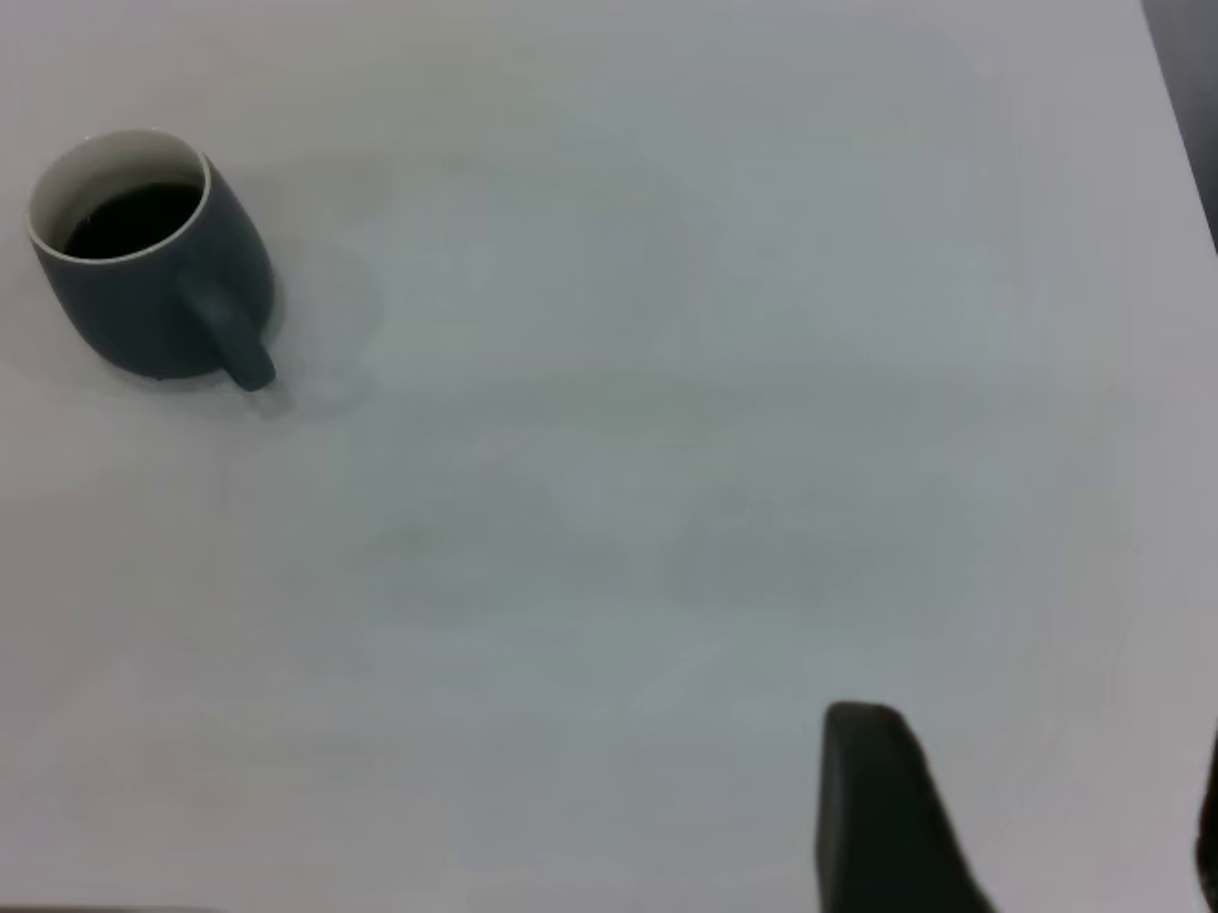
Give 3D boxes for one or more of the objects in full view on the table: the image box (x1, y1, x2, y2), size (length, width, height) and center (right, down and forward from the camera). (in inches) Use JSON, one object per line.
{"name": "dark gray mug", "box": [27, 129, 274, 390], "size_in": [4.4, 3.5, 3.1], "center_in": [-8.1, -3.6, 21.3]}

